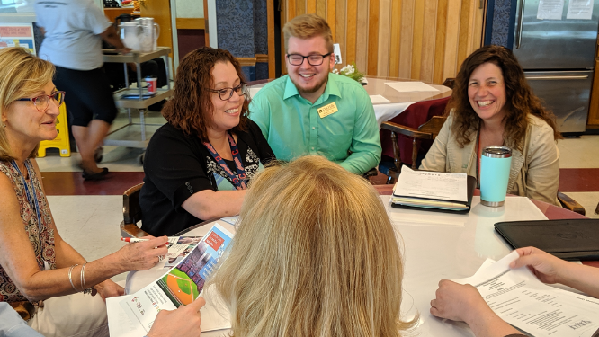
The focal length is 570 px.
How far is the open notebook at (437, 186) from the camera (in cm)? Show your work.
Edge pixels: (394, 186), (472, 195)
True size ≈ 26.0 cm
Apparent size = √((472 − 394)² + (195 − 186)²) = 79 px
Distance from the camera = focal length × true size / apparent size = 570 × 26.0 / 79 = 187.6 cm
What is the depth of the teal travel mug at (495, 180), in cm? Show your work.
Edge pixels: (498, 145), (490, 206)
True size ≈ 19.6 cm
Apparent size = √((498 − 490)² + (206 − 145)²) = 62 px
Distance from the camera = focal length × true size / apparent size = 570 × 19.6 / 62 = 180.2 cm
